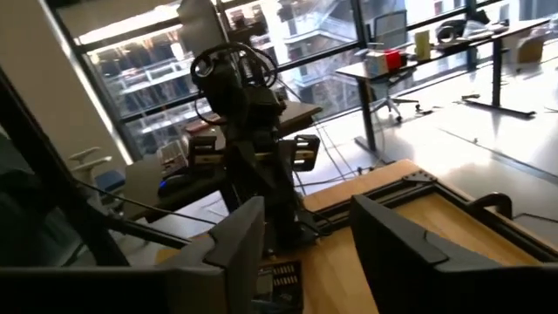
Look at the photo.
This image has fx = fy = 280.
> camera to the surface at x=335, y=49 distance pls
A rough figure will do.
Roughly 140 in from the viewpoint.
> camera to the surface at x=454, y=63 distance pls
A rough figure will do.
Roughly 148 in from the viewpoint.
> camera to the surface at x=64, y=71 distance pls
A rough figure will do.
Roughly 111 in from the viewpoint.
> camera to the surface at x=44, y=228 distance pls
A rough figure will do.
Roughly 96 in from the viewpoint.
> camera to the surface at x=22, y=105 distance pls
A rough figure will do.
Roughly 18 in from the viewpoint.
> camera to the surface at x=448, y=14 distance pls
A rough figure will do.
Roughly 139 in from the viewpoint.
